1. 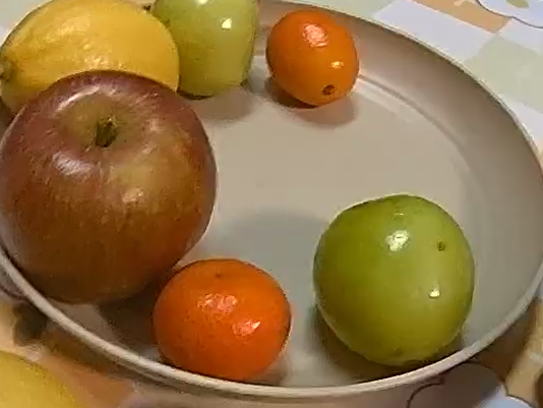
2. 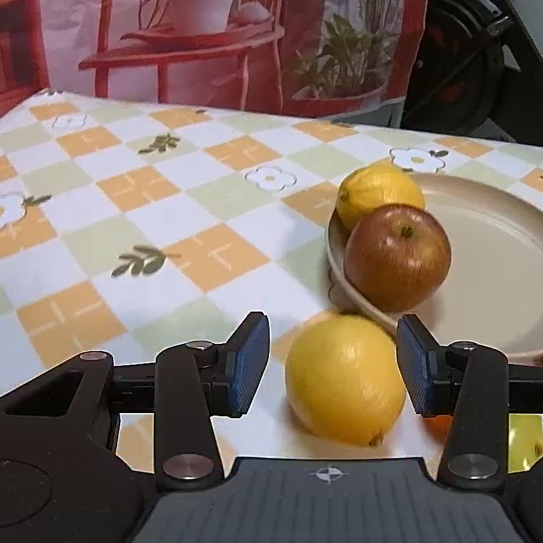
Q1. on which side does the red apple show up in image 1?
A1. Left

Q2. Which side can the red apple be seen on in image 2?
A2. Right

